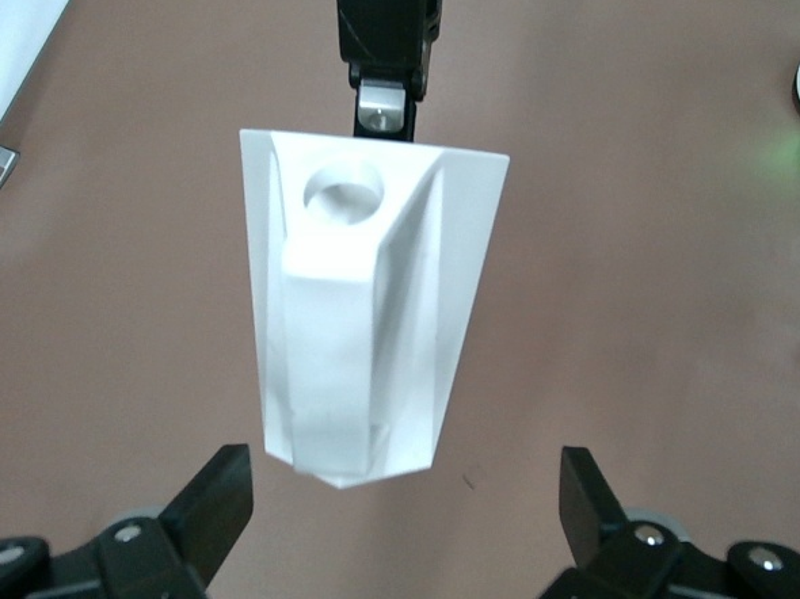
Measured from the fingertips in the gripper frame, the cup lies 1 cm to the left, 6 cm up and 0 cm back.
